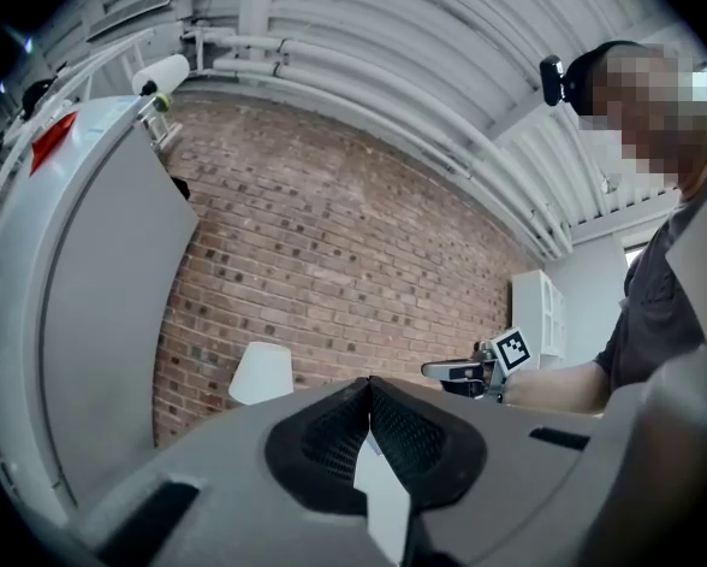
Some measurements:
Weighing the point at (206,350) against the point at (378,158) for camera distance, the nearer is the point at (206,350).
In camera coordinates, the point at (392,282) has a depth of 93.3 cm.
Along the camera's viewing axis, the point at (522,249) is 157.2 cm out.
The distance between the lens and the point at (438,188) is 121.3 cm.
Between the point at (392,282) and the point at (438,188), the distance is 88.4 cm.
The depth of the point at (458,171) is 114.9 cm.
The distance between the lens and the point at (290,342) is 72.7 cm.
